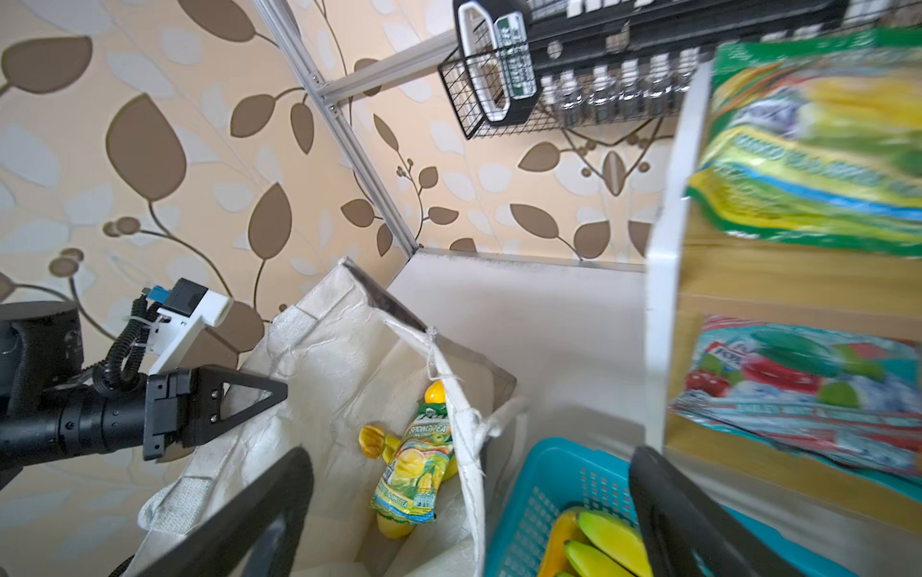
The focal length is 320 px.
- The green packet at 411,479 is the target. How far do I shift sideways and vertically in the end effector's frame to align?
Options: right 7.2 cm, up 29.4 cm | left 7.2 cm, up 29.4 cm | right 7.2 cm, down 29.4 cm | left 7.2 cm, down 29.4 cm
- left 7.2 cm, down 29.4 cm
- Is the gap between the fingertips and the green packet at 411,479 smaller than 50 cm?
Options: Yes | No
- Yes
